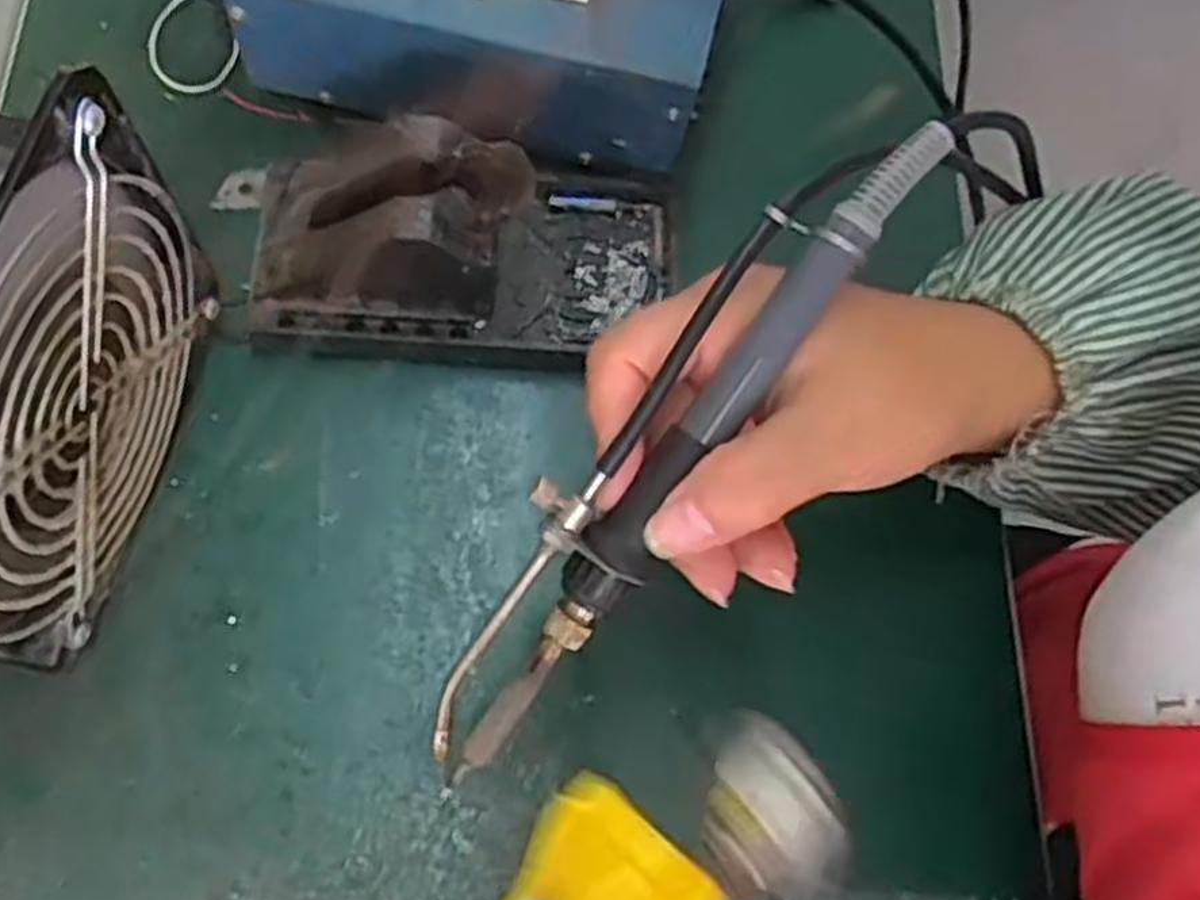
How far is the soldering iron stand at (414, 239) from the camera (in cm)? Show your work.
Edges: (214, 208), (668, 245)
Physical size across the view ≈ 16.4 cm
Size in pixels = √((668 − 214)² + (245 − 208)²) = 456 px
Focal length ≈ 1030 px
Distance from the camera = focal length × physical size ÷ size in pixels = 1030 × 16.4 ÷ 456 = 37.0 cm
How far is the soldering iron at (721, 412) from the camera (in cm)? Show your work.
Edges: (929, 122), (452, 776)
Physical size across the view ≈ 20.4 cm
Size in pixels = √((929 − 452)² + (776 − 122)²) = 809 px
Distance from the camera = focal length × physical size ÷ size in pixels = 1030 × 20.4 ÷ 809 = 26.0 cm
